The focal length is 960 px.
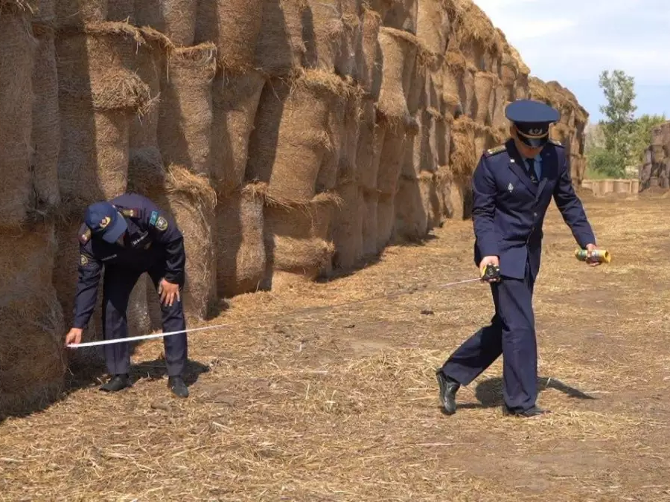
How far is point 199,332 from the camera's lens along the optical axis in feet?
27.4

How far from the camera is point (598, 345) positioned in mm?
8137

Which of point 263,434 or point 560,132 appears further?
point 560,132

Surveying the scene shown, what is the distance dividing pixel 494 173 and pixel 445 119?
46.1ft

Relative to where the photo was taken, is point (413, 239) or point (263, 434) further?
point (413, 239)

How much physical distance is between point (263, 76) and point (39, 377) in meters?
5.02

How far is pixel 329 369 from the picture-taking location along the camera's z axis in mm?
7116

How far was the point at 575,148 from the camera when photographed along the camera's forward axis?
4160 centimetres

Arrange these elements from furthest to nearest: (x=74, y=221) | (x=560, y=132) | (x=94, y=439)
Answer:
1. (x=560, y=132)
2. (x=74, y=221)
3. (x=94, y=439)

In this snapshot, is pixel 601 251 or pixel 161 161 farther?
pixel 161 161

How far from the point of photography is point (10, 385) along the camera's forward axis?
5765 mm

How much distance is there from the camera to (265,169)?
34.6ft

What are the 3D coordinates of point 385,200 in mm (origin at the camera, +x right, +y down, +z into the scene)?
(808, -815, 15518)

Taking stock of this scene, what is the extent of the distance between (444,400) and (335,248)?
6.46 m

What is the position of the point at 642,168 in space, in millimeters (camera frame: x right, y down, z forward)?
(14262, -3841, 45164)

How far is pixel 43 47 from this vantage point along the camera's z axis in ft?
20.5

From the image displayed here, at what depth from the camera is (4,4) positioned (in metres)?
5.40

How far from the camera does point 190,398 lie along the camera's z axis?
6212 millimetres

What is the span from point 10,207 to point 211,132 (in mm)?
3725

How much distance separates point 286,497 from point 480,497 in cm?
90

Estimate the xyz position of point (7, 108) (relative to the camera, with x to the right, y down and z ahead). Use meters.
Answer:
(-1.91, -0.83, 5.55)

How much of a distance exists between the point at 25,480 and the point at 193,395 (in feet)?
5.88

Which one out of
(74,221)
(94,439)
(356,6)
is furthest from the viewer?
(356,6)
